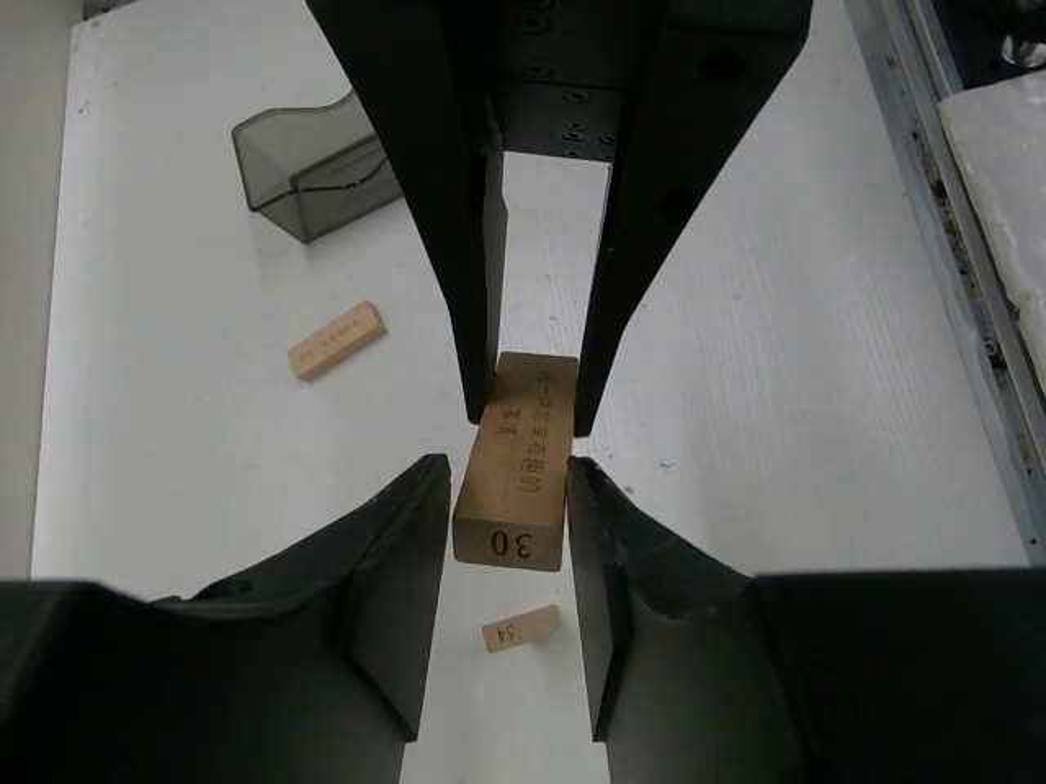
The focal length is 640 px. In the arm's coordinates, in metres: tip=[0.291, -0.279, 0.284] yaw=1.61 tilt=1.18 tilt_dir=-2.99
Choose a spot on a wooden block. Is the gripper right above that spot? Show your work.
Wooden block: pixel (514, 489)
Where the gripper would land: (502, 470)
Gap right in the image ≈ 0.003 m
Gap up in the image ≈ -0.004 m
Image right, in the arm's axes = (cos(yaw), sin(yaw)) = (cos(1.61), sin(1.61)) = (-0.039, 0.999)
Image up, in the arm's axes = (-sin(yaw), cos(yaw)) = (-0.999, -0.039)
Move = gap right · image right + gap up · image up = 0.003 · (-0.039, 0.999) + (-0.004) · (-0.999, -0.039) = (0.004, 0.003) m
New position = tip + move = (0.291, -0.279) + (0.004, 0.003) = (0.295, -0.276) m
Length of the move = √(0.004² + 0.003²) = 0.005 m
Lined up (within 0.02 m)? 0.005 < 0.02, so yes
